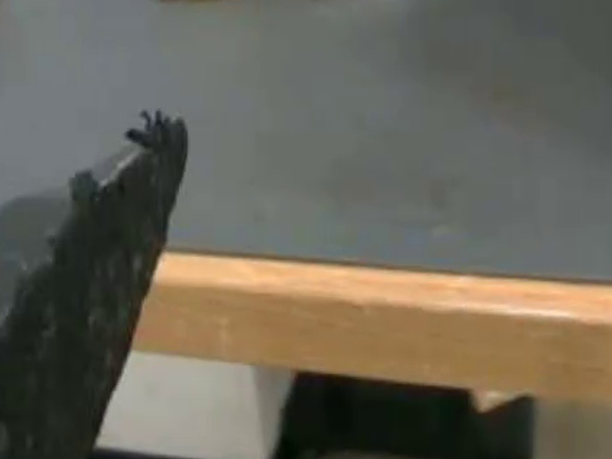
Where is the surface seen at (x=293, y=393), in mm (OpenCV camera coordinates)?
(-17, 223, 1337)

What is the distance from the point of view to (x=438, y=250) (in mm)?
229

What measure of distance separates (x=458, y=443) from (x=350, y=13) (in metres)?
0.904

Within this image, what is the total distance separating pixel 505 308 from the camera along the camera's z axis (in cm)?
20.4

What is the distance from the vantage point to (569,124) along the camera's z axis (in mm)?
286

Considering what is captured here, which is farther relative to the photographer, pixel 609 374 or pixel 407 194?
pixel 407 194

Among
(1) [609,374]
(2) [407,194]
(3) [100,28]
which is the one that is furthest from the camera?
(3) [100,28]

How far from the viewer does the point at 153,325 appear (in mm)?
253

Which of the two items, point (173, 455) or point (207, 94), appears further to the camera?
point (173, 455)

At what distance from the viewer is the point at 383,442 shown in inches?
48.95

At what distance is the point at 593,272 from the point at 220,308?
0.121 metres

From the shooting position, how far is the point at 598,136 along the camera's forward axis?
0.273 meters

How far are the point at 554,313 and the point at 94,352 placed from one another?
0.455 feet

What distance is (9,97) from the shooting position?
1.220 feet

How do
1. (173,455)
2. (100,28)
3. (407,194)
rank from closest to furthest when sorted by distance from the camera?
(407,194) < (100,28) < (173,455)

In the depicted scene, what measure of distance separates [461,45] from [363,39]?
5.6 cm

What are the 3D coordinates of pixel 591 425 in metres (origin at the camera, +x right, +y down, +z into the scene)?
(0.512, 0.266, 1.224)

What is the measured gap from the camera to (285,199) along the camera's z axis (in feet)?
0.877

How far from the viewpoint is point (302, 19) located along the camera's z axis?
1.403 feet

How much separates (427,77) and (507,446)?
3.130 feet

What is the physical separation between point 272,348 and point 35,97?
195 mm

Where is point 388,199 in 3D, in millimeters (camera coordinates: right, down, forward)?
(31, -8, 257)

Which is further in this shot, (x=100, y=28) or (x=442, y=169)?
(x=100, y=28)
